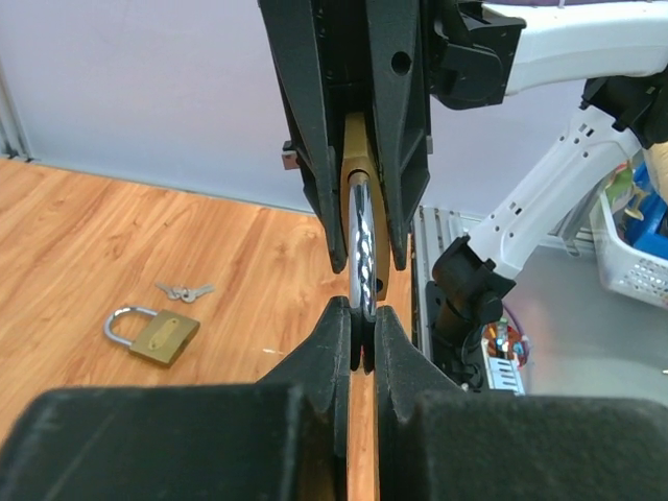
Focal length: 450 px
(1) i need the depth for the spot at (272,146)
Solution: about 0.800 m
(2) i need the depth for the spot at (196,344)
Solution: about 0.545 m
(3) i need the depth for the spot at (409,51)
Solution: about 0.175 m
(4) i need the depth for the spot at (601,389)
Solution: about 0.565 m
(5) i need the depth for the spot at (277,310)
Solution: about 0.603 m
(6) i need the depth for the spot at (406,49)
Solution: about 0.175 m
